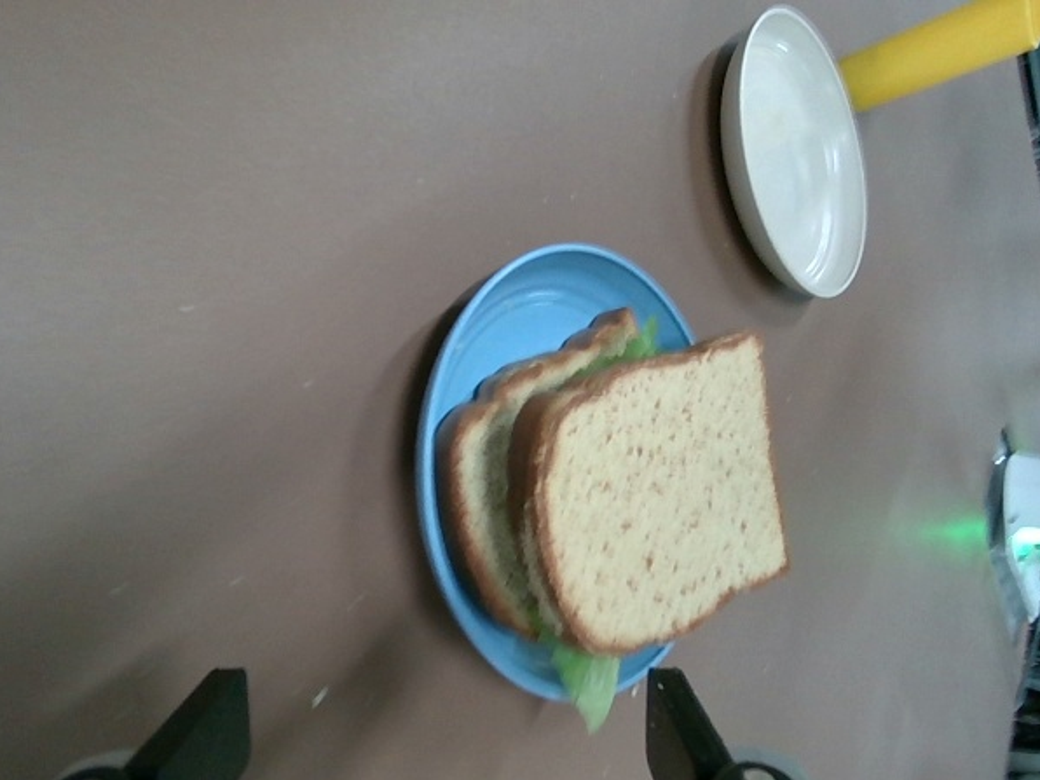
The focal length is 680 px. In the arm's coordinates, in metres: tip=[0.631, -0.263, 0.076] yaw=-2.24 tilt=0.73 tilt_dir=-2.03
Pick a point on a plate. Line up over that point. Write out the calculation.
Plate: at (550, 292)
Going straight down, the gripper lands at: (293, 622)
Offset right in the picture ≈ 0.122 m
Offset up in the picture ≈ 0.131 m
Picture right, in the arm's axes = (cos(yaw), sin(yaw)) = (cos(-2.24), sin(-2.24)) = (-0.620, -0.784)
Picture up, in the arm's axes = (-sin(yaw), cos(yaw)) = (0.784, -0.620)
Move = offset right × picture right + offset up × picture up = 0.122 × (-0.620, -0.784) + 0.131 × (0.784, -0.620) = (0.027, -0.177) m
New position = tip + move = (0.631, -0.263) + (0.027, -0.177) = (0.658, -0.440) m
Distance to move = √(0.027² + (-0.177)²) = 0.179 m
Lined up already (within 0.02 m)? 0.179 ≥ 0.02, so no
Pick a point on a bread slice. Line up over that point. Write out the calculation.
Bread slice: at (648, 515)
Going straight down, the gripper lands at: (293, 622)
Offset right in the picture ≈ 0.121 m
Offset up in the picture ≈ 0.031 m
Picture right, in the arm's axes = (cos(yaw), sin(yaw)) = (cos(-2.24), sin(-2.24)) = (-0.620, -0.784)
Picture up, in the arm's axes = (-sin(yaw), cos(yaw)) = (0.784, -0.620)
Move = offset right × picture right + offset up × picture up = 0.121 × (-0.620, -0.784) + 0.031 × (0.784, -0.620) = (-0.051, -0.114) m
New position = tip + move = (0.631, -0.263) + (-0.051, -0.114) = (0.580, -0.377) m
Distance to move = √((-0.051)² + (-0.114)²) = 0.125 m
Lined up already (within 0.02 m)? 0.125 ≥ 0.02, so no
